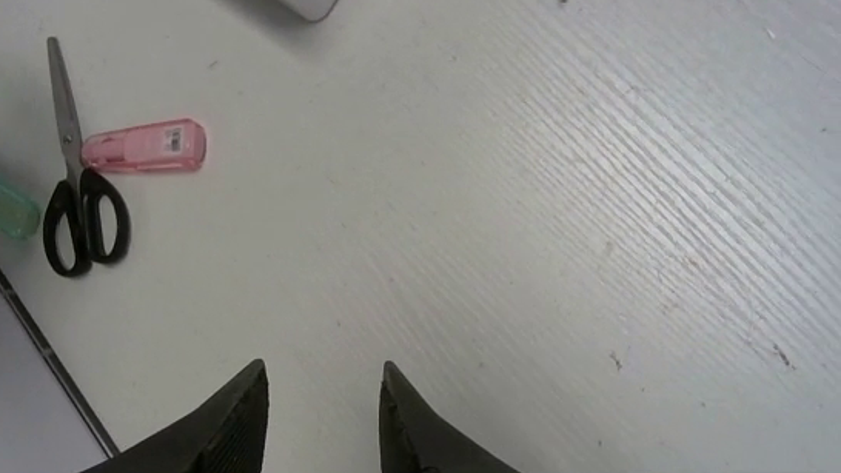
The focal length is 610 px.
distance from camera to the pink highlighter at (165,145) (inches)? It's roughly 13.3 inches from the lens.
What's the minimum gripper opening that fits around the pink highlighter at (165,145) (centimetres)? The pink highlighter at (165,145): about 2.6 centimetres.
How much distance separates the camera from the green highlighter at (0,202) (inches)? The camera is 15.5 inches from the green highlighter at (0,202).
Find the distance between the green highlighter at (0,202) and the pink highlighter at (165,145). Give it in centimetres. Roughly 14.0 centimetres in a straight line.
